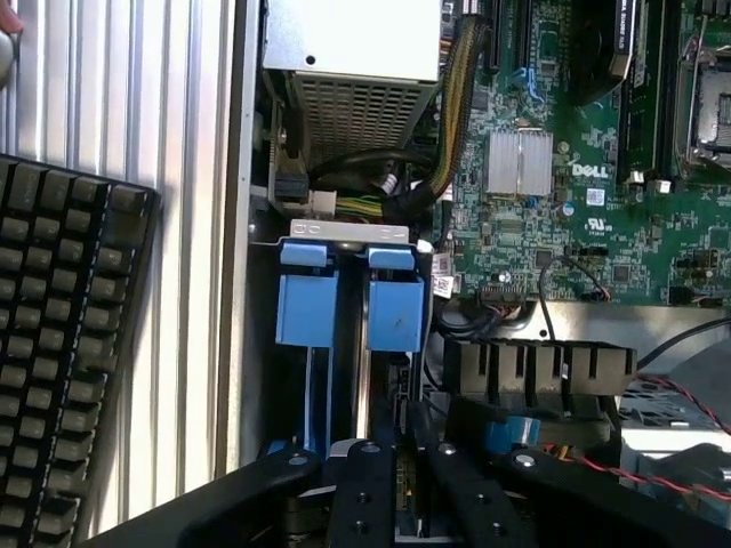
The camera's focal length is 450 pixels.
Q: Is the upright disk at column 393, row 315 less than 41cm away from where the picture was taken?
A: Yes
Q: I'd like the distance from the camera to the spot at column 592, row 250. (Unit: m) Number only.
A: 0.309
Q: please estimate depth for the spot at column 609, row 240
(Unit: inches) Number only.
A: 12.6
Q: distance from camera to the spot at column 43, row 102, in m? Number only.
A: 0.314
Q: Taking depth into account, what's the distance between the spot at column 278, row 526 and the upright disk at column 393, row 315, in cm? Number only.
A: 9.0
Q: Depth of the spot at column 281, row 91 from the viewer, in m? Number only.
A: 0.178
